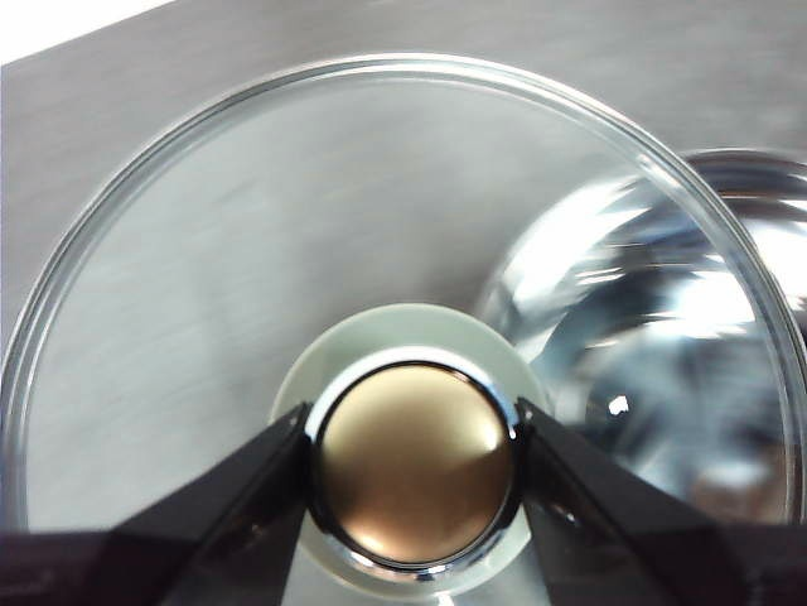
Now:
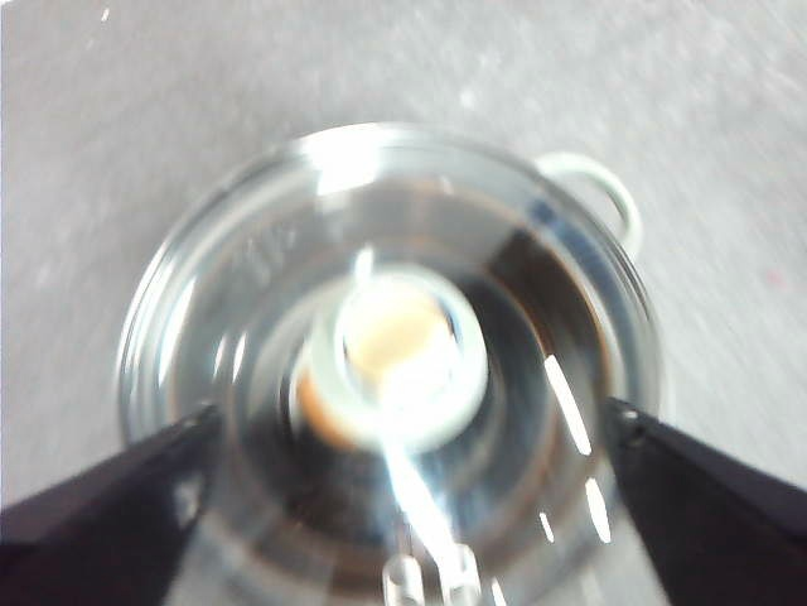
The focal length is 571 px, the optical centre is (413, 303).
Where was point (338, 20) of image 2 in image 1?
[652, 19]
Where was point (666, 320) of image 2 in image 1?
out of view
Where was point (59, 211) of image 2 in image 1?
[346, 169]
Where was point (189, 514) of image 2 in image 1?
on the gripper
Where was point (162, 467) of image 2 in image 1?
on the gripper
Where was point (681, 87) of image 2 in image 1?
out of view
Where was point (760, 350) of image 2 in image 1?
out of view
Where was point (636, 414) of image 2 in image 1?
on the gripper
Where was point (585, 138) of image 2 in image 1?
out of view
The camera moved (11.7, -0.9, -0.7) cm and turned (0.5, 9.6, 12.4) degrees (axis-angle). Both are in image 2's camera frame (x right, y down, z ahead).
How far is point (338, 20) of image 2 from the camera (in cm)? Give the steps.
Match in image 1: (652, 19)
Lens distortion: small
With the camera's turn undone = (652, 19) rotated by (-0.5, -9.6, -12.4) degrees = (485, 5)
Shift in x = 485 - 338 = 147 px
Pixels from centre = 485 - 413 = 72 px
Depth = (focal length * move right - pixels from centre * move ahead) / shift = (571 * 11.7 - 72 * (-0.7)) / 147 = (6680.7 - (-50.4)) / 147 = 6731.1 / 147 = 45.8 cm
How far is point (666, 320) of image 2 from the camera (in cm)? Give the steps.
Match in image 1: out of view, so can't triangulate
Estimated depth ≈ 41.5 cm
